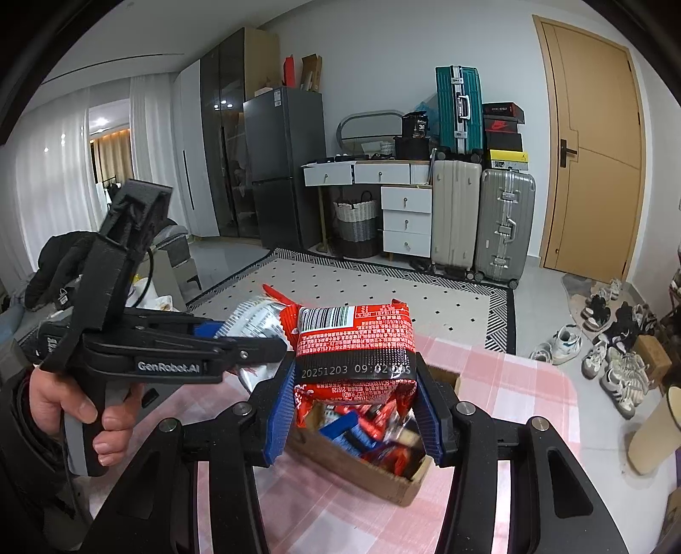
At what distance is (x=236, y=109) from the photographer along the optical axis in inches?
79.72

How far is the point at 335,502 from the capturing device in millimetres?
260

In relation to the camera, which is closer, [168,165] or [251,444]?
[251,444]

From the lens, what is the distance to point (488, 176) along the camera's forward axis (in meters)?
1.39

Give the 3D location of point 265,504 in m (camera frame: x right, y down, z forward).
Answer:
(-0.116, 0.281, 0.251)

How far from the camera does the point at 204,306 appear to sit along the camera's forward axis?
170.4 cm

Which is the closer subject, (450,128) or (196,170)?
(450,128)

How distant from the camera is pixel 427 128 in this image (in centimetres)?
150.0

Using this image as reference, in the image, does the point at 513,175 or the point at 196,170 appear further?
the point at 196,170

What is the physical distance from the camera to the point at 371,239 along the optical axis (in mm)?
2099

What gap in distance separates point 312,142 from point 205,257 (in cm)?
169.5

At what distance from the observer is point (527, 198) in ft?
4.28

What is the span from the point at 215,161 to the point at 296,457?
10.344 feet

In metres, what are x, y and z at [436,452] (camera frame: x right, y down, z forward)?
(0.025, 0.047, 0.065)

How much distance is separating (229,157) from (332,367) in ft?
9.91

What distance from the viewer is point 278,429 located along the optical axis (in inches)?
2.93

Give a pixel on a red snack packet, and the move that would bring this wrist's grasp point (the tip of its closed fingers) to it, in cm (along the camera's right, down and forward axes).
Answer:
(355, 341), offset (0.0, -1.8, -2.7)

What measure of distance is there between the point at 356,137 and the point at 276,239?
4.035 ft
